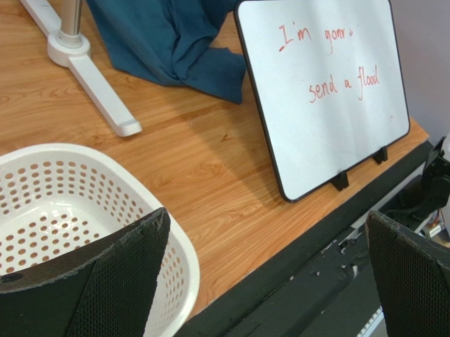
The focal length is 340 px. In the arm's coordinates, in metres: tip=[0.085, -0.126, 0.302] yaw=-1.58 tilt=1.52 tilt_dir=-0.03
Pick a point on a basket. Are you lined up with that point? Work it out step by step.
Basket: pixel (50, 196)
Where the gripper would land if it went straight down: (182, 320)
Error right in the image ≈ -0.165 m
Error up in the image ≈ 0.135 m
Image right, in the arm's axes = (cos(yaw), sin(yaw)) = (cos(-1.58), sin(-1.58)) = (-0.009, -1.000)
Image up, in the arm's axes = (-sin(yaw), cos(yaw)) = (1.000, -0.009)
Move = error right × image right + error up × image up = -0.165 × (-0.009, -1.000) + 0.135 × (1.000, -0.009) = (0.136, 0.164) m
New position = tip + move = (0.085, -0.126) + (0.136, 0.164) = (0.221, 0.038) m
Distance to move = √(0.136² + 0.164²) = 0.213 m
Lined up (within 0.02 m)? 0.213 ≥ 0.02, so no
